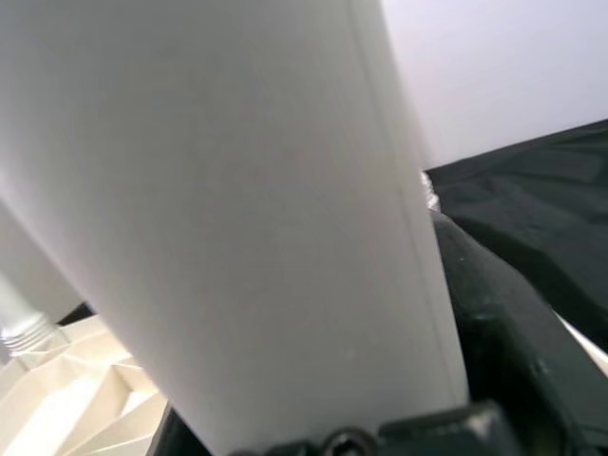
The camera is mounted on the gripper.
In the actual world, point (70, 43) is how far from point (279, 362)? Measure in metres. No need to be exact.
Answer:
0.05 metres
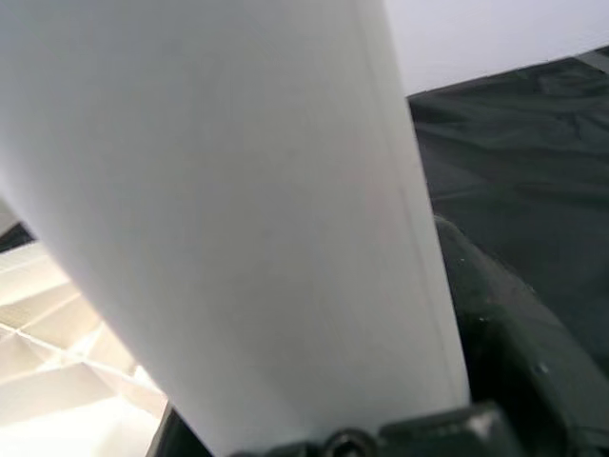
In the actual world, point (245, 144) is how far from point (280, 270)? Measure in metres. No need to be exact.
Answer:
0.02 metres
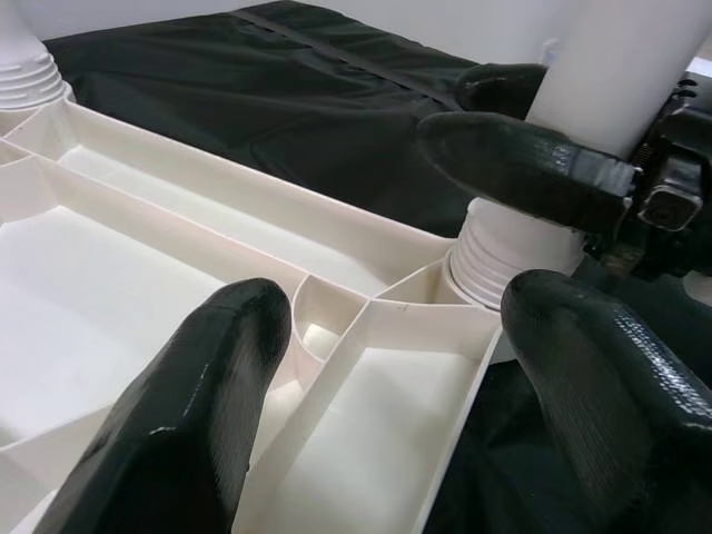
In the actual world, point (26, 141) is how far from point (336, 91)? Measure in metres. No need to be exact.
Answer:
0.25 metres
